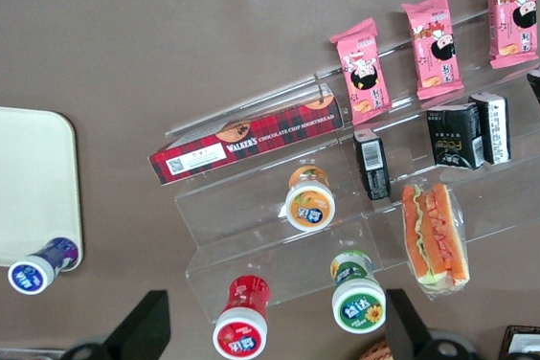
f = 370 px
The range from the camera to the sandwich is 0.337m.
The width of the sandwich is 0.048m.
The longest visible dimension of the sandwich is 0.101m.
